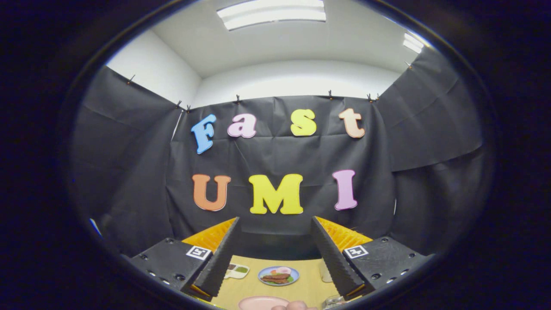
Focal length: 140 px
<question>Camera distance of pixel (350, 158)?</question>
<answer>33.7 inches</answer>
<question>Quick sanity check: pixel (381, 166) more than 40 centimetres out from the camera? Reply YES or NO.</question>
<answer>YES</answer>
